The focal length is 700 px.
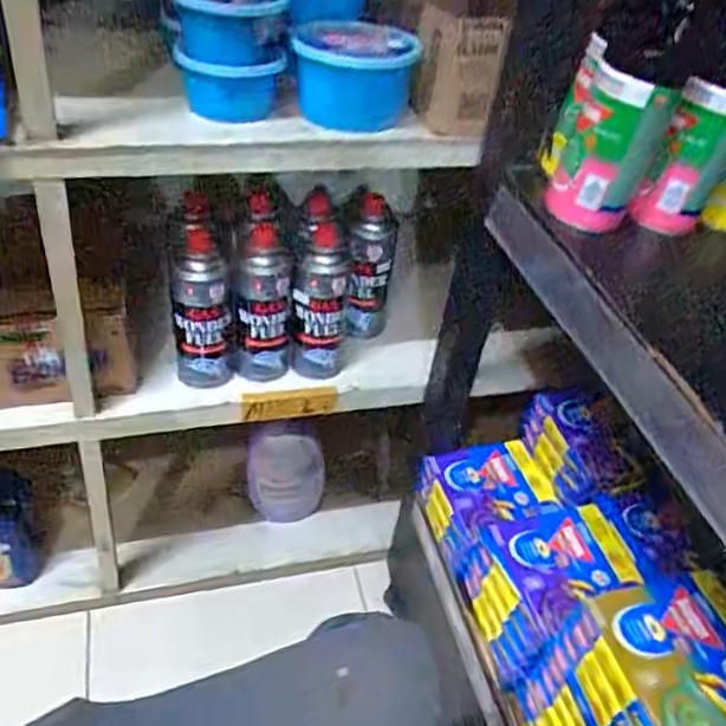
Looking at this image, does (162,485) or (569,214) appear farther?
(162,485)

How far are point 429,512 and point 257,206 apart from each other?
42.9cm

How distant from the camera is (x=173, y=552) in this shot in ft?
3.49

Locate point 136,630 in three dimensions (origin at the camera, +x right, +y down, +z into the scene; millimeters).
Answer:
(-338, 400, 1047)

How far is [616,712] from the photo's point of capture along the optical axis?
0.55m

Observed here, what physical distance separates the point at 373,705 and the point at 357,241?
522 mm

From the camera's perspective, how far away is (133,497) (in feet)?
3.66

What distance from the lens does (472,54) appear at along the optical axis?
594 mm

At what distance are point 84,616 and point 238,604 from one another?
22.2 cm

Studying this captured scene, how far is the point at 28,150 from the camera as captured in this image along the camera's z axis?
555 mm

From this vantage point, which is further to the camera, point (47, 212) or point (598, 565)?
point (598, 565)

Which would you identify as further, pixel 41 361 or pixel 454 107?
pixel 41 361

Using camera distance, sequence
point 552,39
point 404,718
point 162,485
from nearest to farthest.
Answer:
point 404,718 → point 552,39 → point 162,485

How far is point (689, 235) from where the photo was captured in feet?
1.97

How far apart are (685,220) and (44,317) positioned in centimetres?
64.6

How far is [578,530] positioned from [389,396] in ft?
0.88

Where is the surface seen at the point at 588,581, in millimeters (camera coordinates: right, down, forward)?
(232, 225, 723)

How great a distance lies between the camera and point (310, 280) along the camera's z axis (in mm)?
766

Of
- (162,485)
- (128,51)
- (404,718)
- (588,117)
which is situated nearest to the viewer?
(404,718)

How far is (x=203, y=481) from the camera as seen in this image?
4.003 feet

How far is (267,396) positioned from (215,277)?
169 millimetres

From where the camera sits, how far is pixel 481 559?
757mm

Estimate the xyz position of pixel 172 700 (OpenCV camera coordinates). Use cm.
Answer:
(-12.1, 21.5, 44.6)
